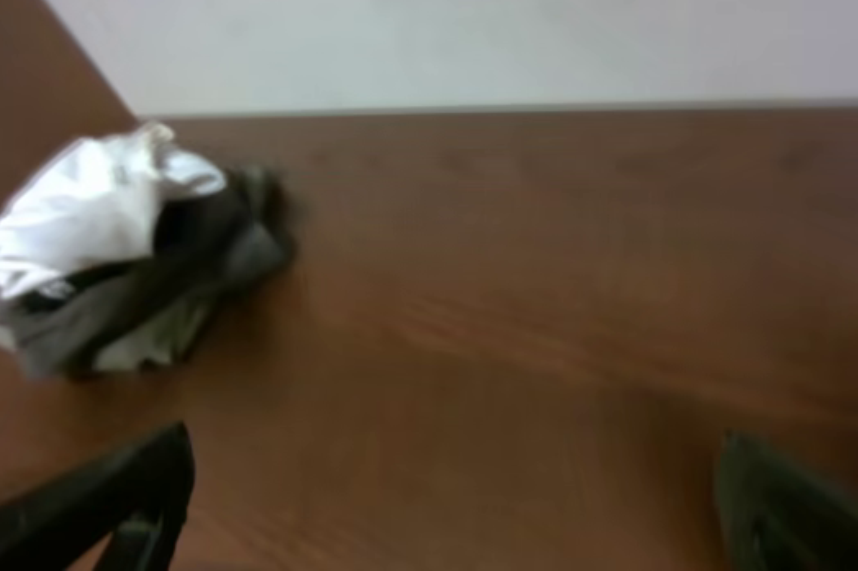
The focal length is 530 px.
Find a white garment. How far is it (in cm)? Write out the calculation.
Location: (74, 224)
Edges: (2, 298), (172, 140)
Size in the image = √((172 − 2)² + (298 − 140)²) = 232 px
Physical size ≈ 20.9 cm
Distance = focal length × physical size ÷ size in the image = 530 × 20.9 ÷ 232 = 47.7 cm
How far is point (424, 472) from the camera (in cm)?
34.9
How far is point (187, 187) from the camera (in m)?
0.480
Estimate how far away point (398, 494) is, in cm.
34.3
